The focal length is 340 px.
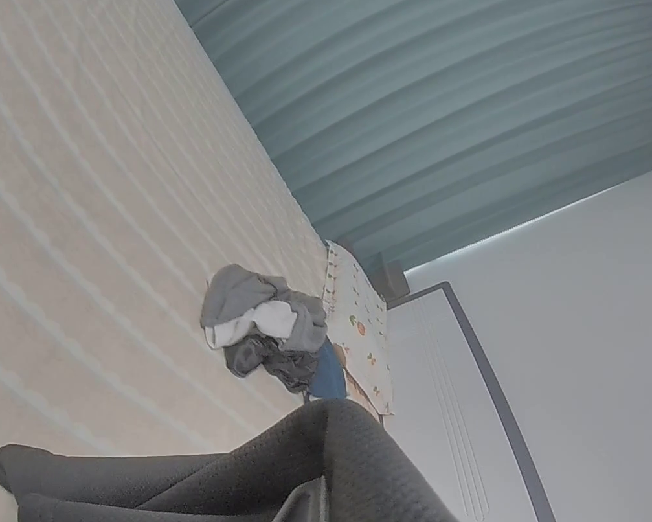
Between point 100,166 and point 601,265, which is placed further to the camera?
point 601,265

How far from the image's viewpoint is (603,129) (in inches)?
59.51

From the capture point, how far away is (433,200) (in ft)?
5.876

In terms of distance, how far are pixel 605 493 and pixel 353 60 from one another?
6.115 feet

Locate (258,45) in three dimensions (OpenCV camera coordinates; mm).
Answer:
(-322, -1040, 1490)

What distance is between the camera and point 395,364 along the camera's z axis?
131.1 centimetres

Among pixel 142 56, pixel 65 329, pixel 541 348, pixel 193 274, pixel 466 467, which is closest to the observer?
pixel 65 329

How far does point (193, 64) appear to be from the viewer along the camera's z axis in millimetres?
1035

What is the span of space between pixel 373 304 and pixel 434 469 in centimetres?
77.9

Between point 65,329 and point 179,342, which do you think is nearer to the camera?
point 65,329

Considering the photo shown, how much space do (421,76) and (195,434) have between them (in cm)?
170.5

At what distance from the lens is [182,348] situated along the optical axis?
0.471 metres

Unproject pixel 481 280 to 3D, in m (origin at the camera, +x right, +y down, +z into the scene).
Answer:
(0.754, 0.078, 1.548)

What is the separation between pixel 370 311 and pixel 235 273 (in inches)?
34.29

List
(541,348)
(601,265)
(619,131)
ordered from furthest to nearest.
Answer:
(619,131) → (601,265) → (541,348)

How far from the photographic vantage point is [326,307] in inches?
43.92

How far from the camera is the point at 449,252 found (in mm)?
1909

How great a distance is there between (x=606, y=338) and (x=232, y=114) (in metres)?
1.545

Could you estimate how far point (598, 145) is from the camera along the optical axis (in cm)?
155.6

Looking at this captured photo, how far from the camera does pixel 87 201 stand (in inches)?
16.51

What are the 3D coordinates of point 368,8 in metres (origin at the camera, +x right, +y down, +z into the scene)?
(0.190, -1.181, 1.395)

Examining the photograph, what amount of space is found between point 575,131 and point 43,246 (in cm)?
218.5

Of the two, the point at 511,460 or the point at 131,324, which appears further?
the point at 511,460
